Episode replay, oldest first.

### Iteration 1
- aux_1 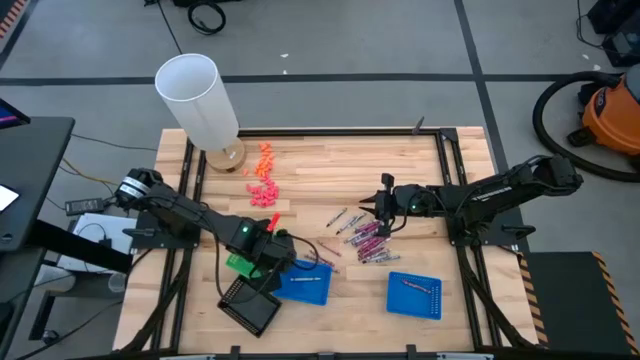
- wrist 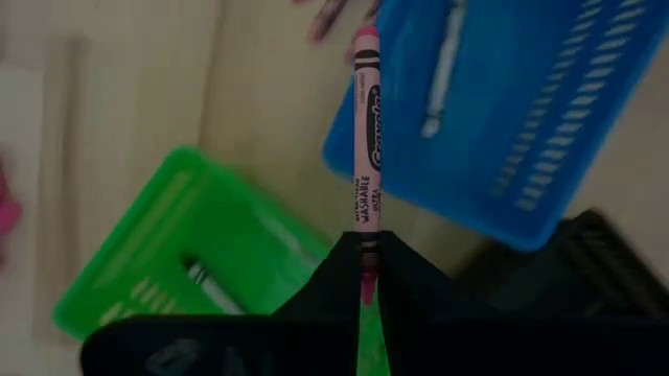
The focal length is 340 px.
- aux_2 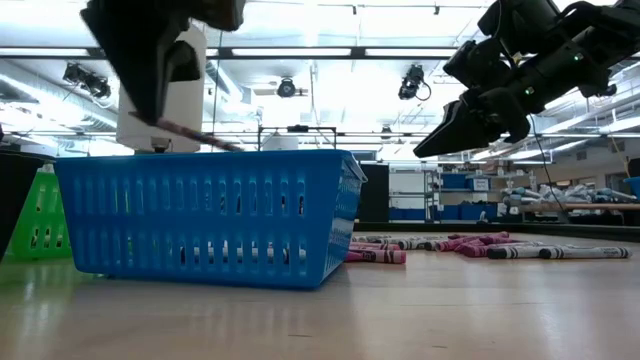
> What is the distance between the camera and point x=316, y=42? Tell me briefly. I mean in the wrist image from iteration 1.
Around 19.4 centimetres.
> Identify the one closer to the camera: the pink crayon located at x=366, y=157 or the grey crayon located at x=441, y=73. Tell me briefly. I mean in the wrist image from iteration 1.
Pretty sure it's the pink crayon.

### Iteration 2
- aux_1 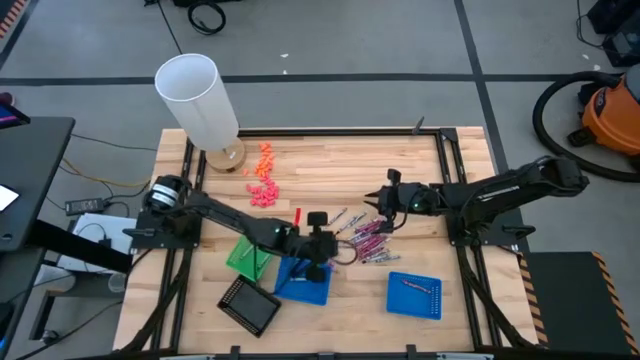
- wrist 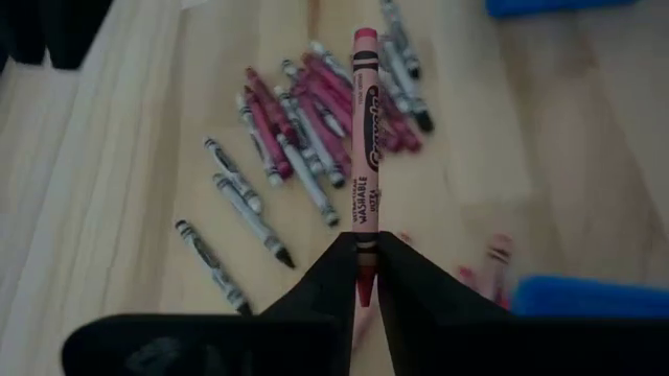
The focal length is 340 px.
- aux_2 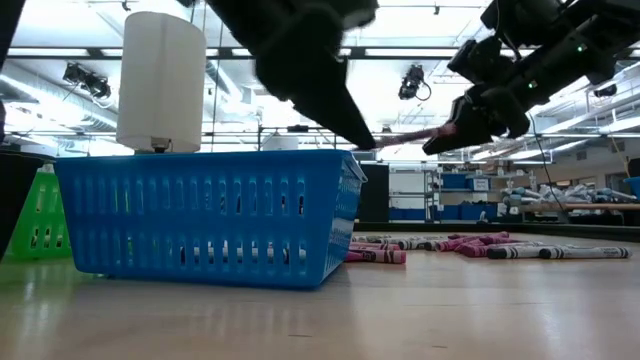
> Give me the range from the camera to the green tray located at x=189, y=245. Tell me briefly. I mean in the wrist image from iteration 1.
Roughly 21.1 centimetres.
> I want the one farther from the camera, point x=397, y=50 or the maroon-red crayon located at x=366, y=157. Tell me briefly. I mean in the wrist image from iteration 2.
Point x=397, y=50 is the farther one.
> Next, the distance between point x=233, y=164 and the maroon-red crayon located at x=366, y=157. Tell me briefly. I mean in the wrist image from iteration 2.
approx 17.0 centimetres
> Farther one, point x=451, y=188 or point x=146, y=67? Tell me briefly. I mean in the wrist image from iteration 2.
Point x=146, y=67, it's more distant.
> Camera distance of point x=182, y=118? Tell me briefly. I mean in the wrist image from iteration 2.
Maybe 28.4 centimetres.
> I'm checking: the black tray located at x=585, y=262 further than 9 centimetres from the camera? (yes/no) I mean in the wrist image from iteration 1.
yes
